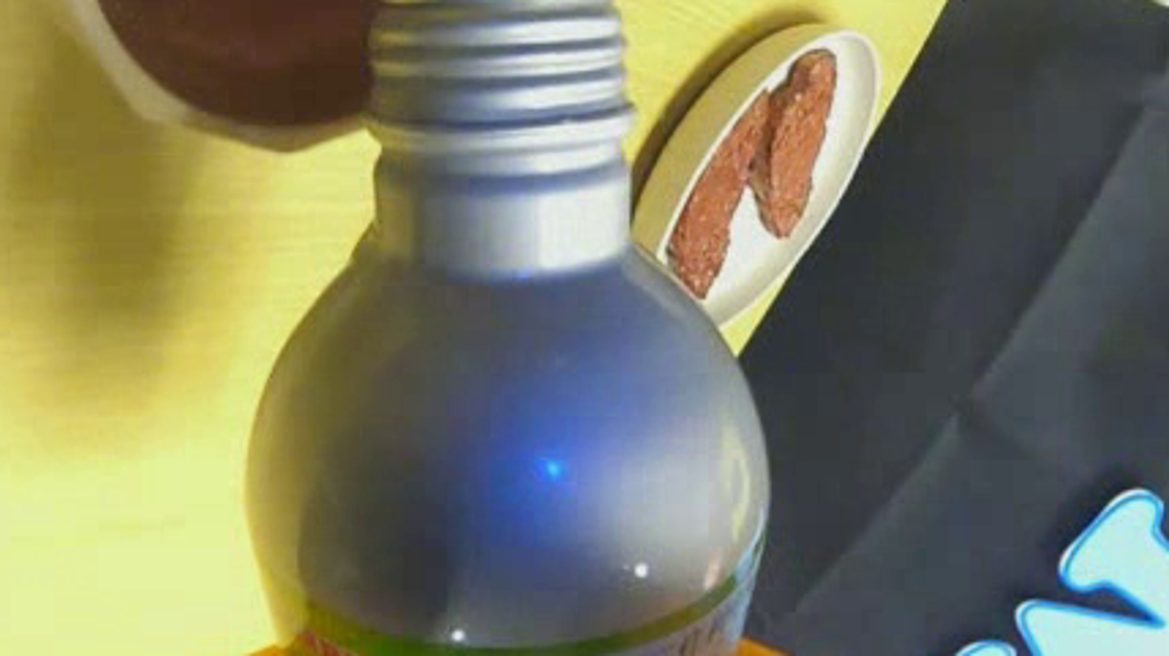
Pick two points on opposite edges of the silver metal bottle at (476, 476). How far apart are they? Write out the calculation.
True span ≈ 5.8 cm
Edges: (249, 476), (764, 476)
Apparent span = 764 − 249 = 515 px
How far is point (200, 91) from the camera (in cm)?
12.2
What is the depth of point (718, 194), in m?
0.450
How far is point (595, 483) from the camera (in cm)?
8.5
